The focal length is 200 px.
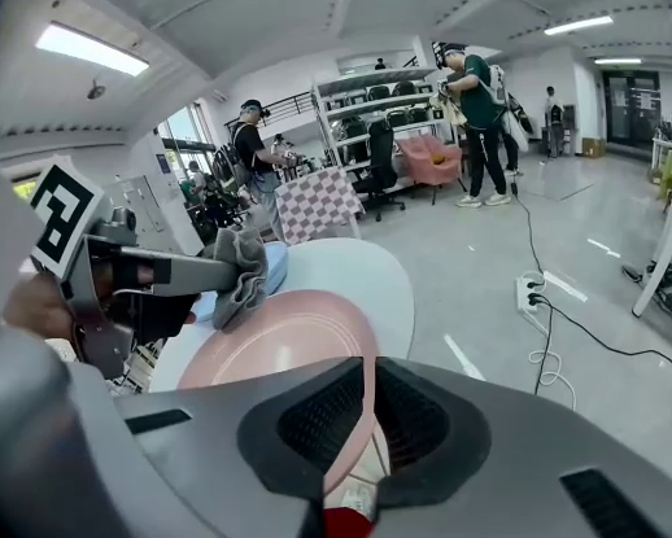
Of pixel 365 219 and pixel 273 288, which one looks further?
pixel 365 219

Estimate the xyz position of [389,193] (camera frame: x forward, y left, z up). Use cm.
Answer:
(273.3, -77.9, 112.2)

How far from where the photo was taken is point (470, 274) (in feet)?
3.46

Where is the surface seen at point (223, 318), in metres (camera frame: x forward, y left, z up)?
(0.167, 0.100, -0.044)

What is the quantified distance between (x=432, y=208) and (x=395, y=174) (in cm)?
58.2

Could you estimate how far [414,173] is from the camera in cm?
215.6

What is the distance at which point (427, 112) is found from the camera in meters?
2.17

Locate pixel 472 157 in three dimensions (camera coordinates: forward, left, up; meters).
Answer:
(1.599, -1.410, 1.191)

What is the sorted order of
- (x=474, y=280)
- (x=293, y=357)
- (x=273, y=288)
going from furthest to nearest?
1. (x=474, y=280)
2. (x=273, y=288)
3. (x=293, y=357)

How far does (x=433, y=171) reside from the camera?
1.88 metres

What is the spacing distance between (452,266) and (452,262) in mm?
44

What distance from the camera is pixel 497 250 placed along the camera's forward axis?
1089 mm

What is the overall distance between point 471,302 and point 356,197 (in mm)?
1214

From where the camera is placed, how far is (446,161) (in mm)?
1967

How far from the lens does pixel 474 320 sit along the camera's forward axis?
81.4cm

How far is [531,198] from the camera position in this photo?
139.2 cm

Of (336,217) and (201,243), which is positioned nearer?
(336,217)

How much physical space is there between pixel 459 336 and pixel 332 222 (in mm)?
1336

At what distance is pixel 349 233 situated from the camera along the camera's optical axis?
7.066ft

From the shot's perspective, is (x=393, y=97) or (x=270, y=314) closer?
(x=270, y=314)

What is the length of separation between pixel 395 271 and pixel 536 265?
1.26 metres

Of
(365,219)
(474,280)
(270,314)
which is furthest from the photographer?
(365,219)

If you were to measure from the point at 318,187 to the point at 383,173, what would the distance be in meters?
0.87
